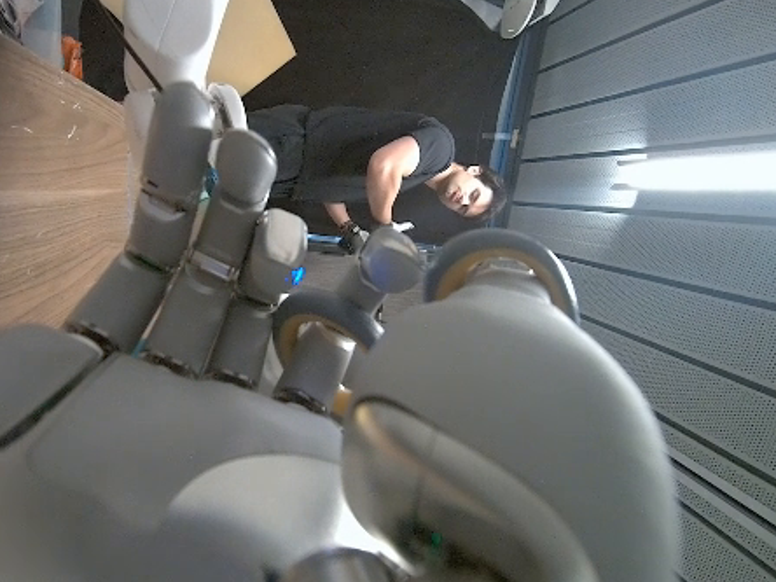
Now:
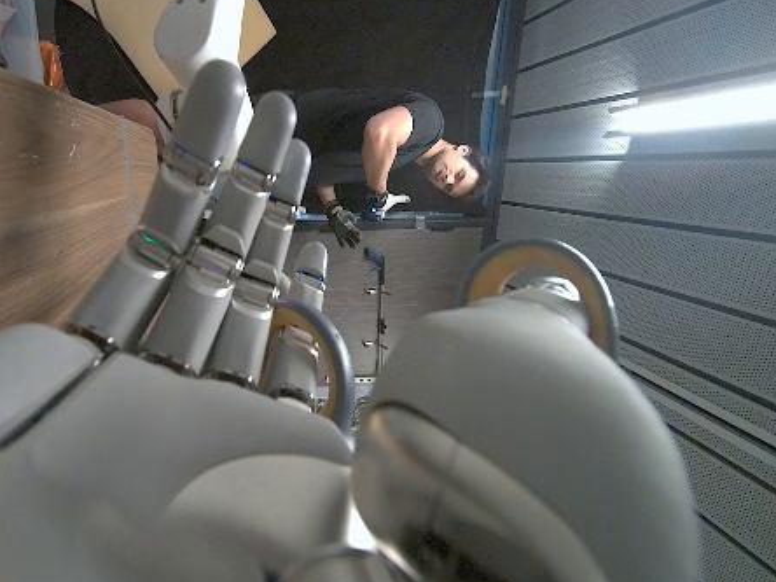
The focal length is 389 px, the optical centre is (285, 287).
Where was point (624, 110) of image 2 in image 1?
[633, 165]
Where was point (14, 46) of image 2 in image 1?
[38, 38]
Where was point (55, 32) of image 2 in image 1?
[79, 30]
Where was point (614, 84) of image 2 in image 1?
[624, 139]
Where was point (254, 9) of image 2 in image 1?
[276, 29]
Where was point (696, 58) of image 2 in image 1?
[707, 121]
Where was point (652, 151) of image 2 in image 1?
[659, 207]
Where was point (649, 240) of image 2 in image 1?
[651, 296]
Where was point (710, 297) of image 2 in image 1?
[710, 360]
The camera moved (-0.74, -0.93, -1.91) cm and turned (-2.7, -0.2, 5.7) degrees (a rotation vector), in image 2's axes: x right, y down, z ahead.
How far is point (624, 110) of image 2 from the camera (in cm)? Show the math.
Match in image 1: (633, 165)
Lens distortion: small, but non-square pixels can throw off triangulation
Depth: about 126.3 cm
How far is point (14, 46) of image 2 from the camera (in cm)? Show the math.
Match in image 1: (38, 38)
Lens distortion: small, but non-square pixels can throw off triangulation
Depth: about 133.6 cm
